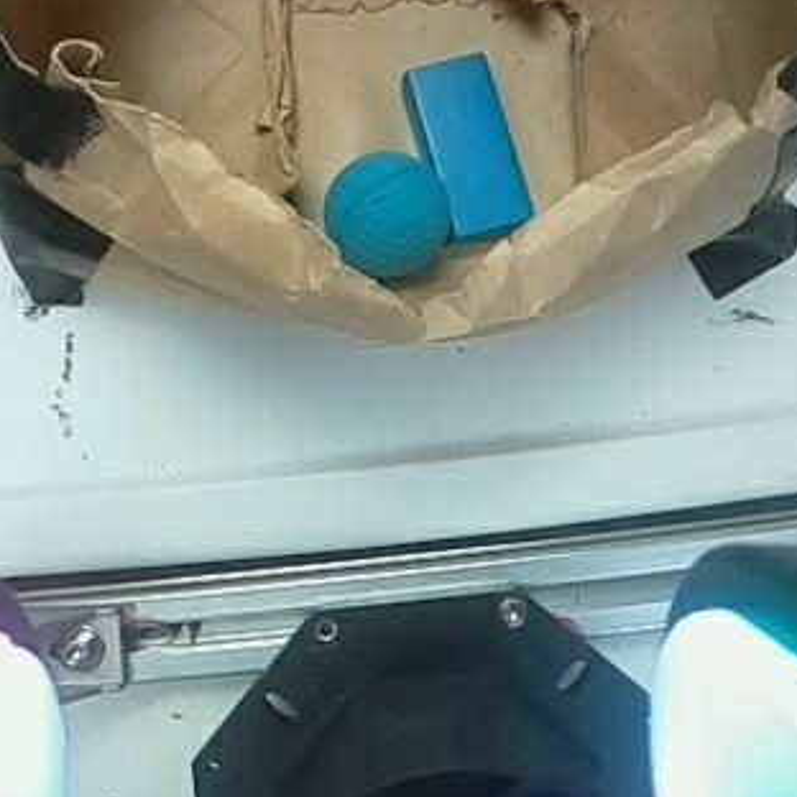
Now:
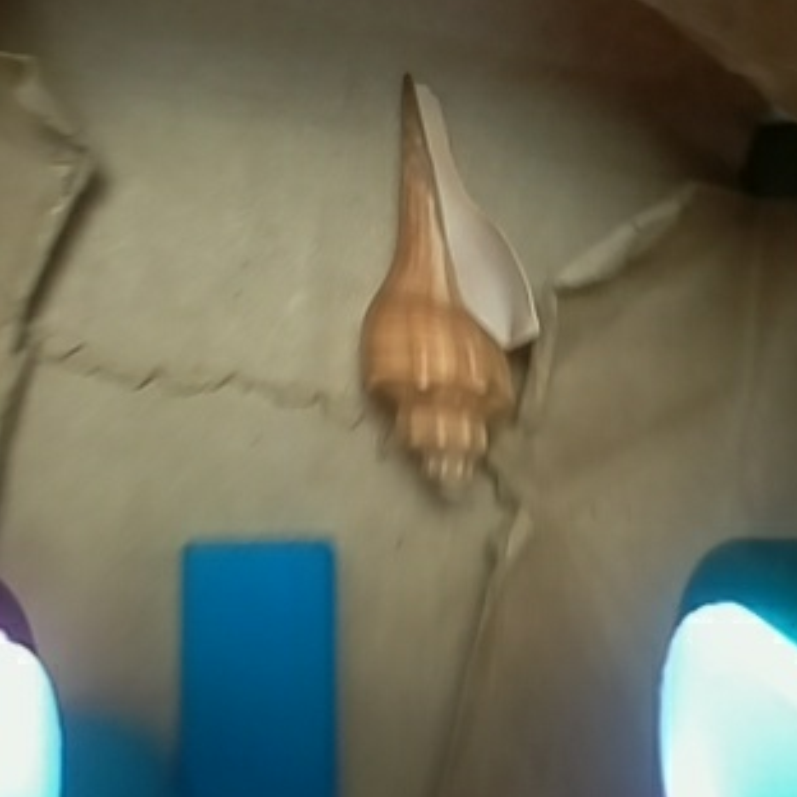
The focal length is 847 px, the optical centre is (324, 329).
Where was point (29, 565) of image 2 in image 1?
[320, 118]
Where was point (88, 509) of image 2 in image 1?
[342, 83]
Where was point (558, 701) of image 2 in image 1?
[633, 116]
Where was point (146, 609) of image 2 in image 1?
[389, 126]
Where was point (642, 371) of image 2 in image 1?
out of view
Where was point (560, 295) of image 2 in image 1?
out of view
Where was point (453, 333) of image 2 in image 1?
out of view
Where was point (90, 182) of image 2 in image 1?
out of view
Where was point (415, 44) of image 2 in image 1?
out of view
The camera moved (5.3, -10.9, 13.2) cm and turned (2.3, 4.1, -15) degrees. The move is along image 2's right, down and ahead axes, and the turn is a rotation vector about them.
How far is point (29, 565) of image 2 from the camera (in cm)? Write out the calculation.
Same point in image 1: (320, 118)
Lens distortion: small
With the camera's turn undone = (320, 118) rotated by (-2.3, -4.1, 15) degrees = (310, 152)
Parallax in y = 152 − 565 = -413 px
Pixels from centre = 152 − 329 = -177 px
Depth = (focal length × move down − pixels from centre × move ahead) ÷ parallax = (847 × (-10.9) − (-177) × 13.2) ÷ (-413) = (-9232.3 − (-2336.4)) ÷ (-413) = -6895.9 ÷ (-413) = 16.7 cm
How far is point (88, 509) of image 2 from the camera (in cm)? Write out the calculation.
Same point in image 1: (342, 83)
Lens distortion: small
With the camera's turn undone = (342, 83) rotated by (-2.3, -4.1, 15) degrees = (340, 124)
Parallax in y = 124 − 509 = -385 px
Pixels from centre = 124 − 329 = -205 px
Depth = (focal length × move down − pixels from centre × move ahead) ÷ parallax = (847 × (-10.9) − (-205) × 13.2) ÷ (-385) = (-9232.3 − (-2706)) ÷ (-385) = -6526.3 ÷ (-385) = 17.0 cm
